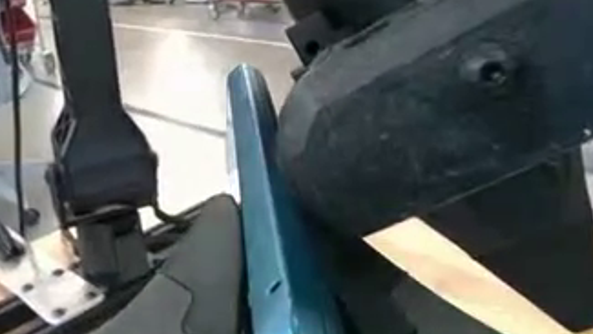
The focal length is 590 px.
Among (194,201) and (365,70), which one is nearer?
(365,70)

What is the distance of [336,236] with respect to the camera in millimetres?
85

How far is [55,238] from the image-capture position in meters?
0.576

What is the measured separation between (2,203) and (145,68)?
1.968 metres

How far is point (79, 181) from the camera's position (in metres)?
0.458

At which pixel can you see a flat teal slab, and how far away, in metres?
(267, 278), 0.075 metres

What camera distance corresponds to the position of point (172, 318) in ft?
0.202

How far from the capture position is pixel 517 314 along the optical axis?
1.671ft

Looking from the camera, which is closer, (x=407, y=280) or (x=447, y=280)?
(x=407, y=280)

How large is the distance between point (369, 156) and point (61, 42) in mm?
389

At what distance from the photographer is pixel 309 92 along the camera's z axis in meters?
0.080

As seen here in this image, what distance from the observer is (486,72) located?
7.4 centimetres

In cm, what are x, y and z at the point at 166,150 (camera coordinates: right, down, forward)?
(-64.1, -8.0, 284.9)

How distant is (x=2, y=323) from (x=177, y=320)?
476mm

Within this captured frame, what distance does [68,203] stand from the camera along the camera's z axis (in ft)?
1.536

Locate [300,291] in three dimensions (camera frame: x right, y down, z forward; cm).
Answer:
(0.0, 1.4, 7.2)

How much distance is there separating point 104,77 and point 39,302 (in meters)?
0.201

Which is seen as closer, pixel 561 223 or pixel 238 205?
pixel 238 205
